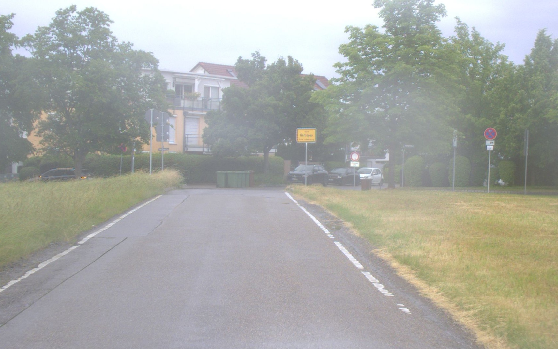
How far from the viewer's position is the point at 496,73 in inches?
2766

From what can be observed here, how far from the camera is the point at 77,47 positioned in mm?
60290

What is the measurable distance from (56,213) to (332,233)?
17.7ft

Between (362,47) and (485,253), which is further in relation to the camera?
(362,47)

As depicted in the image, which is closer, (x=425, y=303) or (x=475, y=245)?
(x=425, y=303)

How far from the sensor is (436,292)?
13.3m

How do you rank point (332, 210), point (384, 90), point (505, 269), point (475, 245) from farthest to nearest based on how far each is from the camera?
point (384, 90) > point (332, 210) > point (475, 245) > point (505, 269)

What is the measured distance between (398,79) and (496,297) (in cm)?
4025

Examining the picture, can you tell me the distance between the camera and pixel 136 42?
62.4 meters

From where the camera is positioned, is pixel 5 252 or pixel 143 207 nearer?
pixel 5 252

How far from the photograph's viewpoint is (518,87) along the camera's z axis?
226 feet

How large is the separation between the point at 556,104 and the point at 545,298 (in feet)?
166

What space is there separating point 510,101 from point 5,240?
58006 millimetres

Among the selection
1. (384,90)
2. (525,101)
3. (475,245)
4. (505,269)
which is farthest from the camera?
(525,101)

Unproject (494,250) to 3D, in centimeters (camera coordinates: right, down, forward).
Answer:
(339, 119, 1759)

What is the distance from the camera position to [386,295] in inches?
508

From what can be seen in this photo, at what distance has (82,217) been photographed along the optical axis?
74.1ft

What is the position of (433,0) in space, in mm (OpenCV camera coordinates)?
(7256, -8085, 52491)

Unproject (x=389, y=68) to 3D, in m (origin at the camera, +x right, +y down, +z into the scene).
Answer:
(5.16, -4.91, 52.31)

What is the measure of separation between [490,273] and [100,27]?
48.5 metres

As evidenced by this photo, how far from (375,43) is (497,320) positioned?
4316cm

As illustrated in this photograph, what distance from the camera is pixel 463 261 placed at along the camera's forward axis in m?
16.4

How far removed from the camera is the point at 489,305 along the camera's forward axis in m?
11.7
